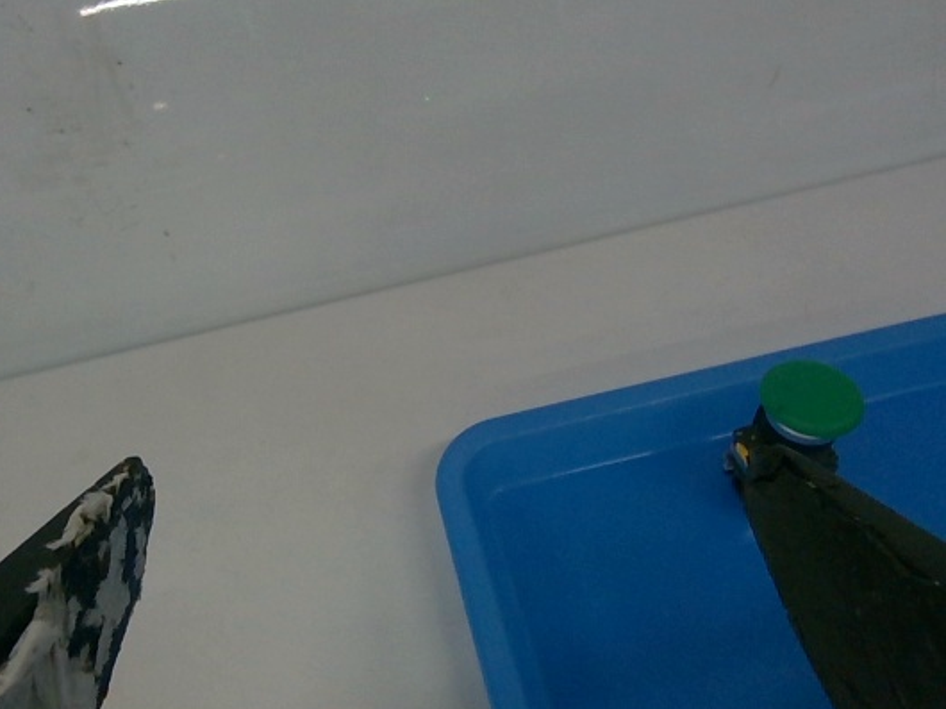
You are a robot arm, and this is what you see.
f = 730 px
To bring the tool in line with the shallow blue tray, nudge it right.
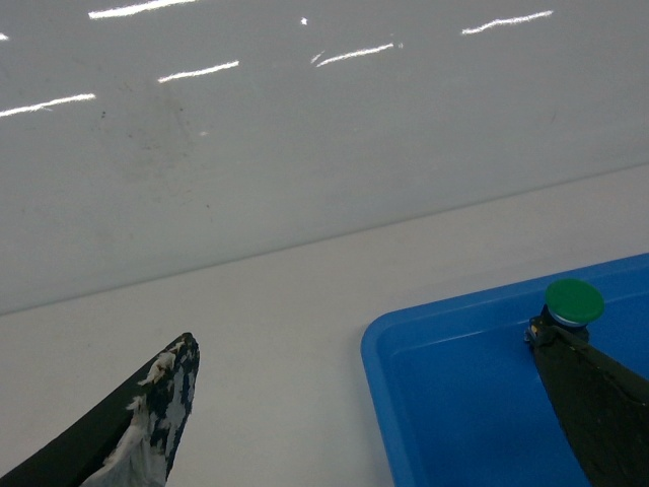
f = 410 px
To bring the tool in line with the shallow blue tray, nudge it right.
